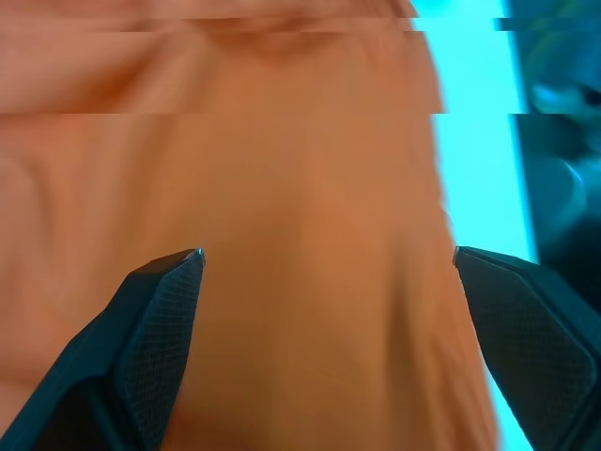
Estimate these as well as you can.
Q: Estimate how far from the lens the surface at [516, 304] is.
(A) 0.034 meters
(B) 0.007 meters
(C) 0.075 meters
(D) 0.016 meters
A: (C) 0.075 meters
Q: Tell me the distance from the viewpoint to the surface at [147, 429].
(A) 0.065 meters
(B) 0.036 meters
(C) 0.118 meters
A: (A) 0.065 meters
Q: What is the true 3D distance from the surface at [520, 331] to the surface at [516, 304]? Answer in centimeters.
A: 0.5 centimeters
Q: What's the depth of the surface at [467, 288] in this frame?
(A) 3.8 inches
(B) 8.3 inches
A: (A) 3.8 inches
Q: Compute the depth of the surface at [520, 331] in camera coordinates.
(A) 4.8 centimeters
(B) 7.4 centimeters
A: (B) 7.4 centimeters
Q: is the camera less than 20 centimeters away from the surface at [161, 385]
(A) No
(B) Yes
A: (B) Yes
